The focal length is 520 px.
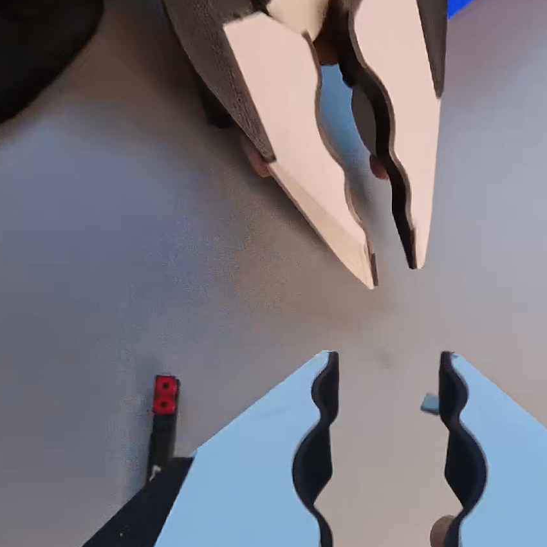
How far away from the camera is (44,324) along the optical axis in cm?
24.8

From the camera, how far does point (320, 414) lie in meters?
0.103

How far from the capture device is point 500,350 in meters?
0.239

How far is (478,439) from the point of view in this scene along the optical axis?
0.290 feet

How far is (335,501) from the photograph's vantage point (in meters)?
0.213

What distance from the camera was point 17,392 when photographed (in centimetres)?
23.7

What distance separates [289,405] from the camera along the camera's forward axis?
0.355 feet

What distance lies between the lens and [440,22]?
0.203 meters

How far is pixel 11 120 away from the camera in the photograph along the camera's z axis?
0.286 meters
